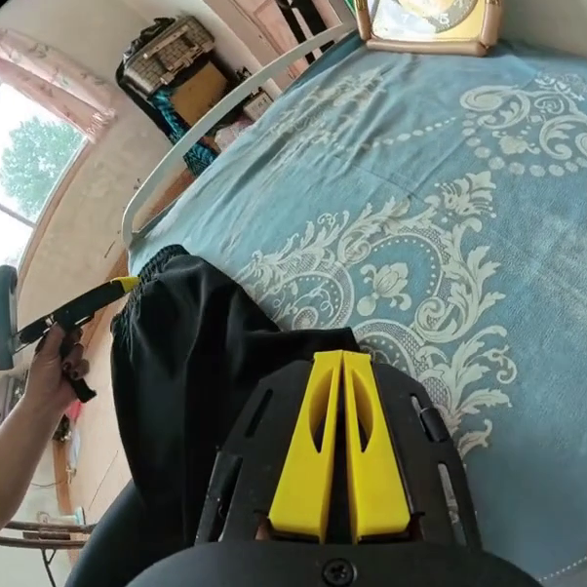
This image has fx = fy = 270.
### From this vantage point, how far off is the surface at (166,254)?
~49.9 cm

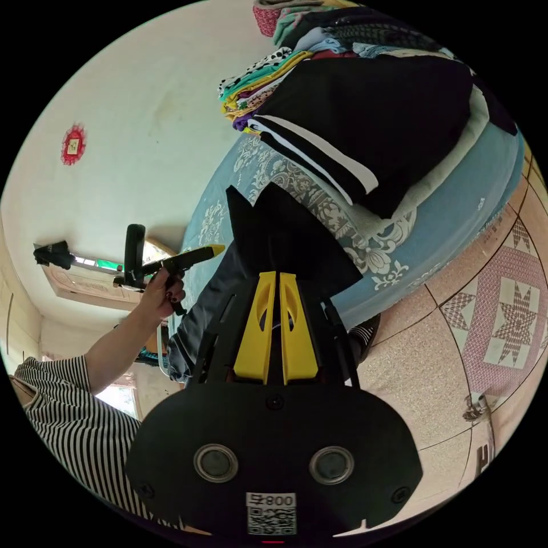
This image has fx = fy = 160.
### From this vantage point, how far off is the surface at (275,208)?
~34.3 cm

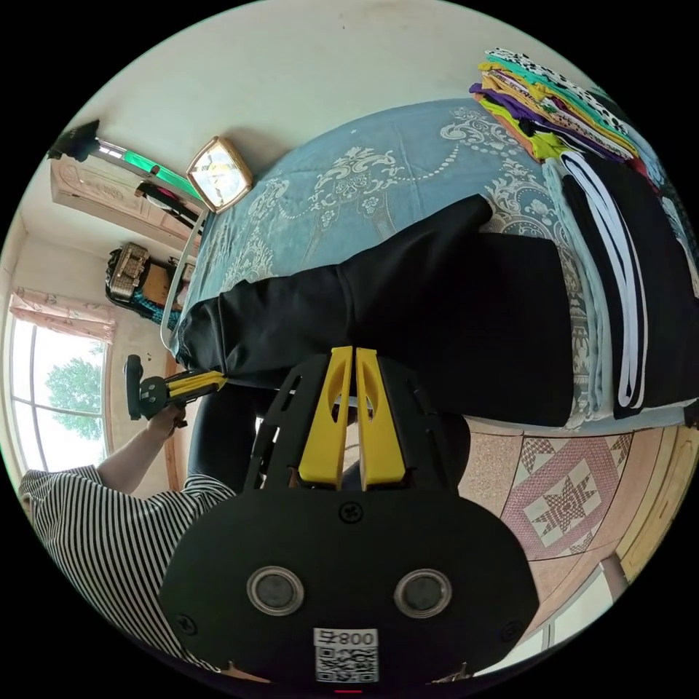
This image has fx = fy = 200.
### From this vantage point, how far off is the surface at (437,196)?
~35.6 cm

